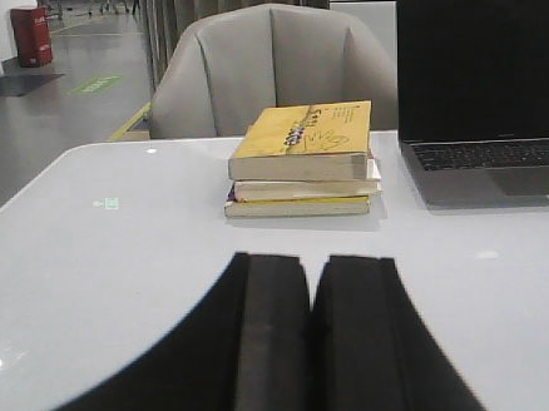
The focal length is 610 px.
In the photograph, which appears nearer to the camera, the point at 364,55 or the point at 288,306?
the point at 288,306

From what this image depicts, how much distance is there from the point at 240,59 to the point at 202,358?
1.13m

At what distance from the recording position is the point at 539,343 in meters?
0.43

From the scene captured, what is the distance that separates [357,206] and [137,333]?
0.876ft

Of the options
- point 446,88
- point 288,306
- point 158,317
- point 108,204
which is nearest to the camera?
point 288,306

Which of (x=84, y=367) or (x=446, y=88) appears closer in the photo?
(x=84, y=367)

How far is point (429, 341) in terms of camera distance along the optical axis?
91mm

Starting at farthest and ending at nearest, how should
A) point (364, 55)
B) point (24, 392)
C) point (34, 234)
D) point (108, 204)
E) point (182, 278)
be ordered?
point (364, 55), point (108, 204), point (34, 234), point (182, 278), point (24, 392)

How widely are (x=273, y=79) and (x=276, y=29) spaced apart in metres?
0.10

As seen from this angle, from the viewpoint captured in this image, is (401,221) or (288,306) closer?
(288,306)

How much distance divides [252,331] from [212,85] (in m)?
1.10

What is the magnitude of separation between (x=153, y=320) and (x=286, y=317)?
0.41 m

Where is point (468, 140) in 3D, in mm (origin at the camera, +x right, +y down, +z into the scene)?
(264, -88, 822)

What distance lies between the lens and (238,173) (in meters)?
0.65

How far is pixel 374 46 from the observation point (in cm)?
115.5

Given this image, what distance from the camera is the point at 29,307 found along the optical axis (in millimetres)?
527

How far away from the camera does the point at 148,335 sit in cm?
47.6

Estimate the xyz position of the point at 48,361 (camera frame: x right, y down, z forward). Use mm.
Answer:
(-158, 109, 457)

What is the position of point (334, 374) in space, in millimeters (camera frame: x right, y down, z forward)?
(8, 22, 83)

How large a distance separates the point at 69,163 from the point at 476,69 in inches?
22.35

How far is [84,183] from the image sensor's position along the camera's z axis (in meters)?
0.79

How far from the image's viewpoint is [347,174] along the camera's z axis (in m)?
0.63

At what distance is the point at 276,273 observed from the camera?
0.372 ft
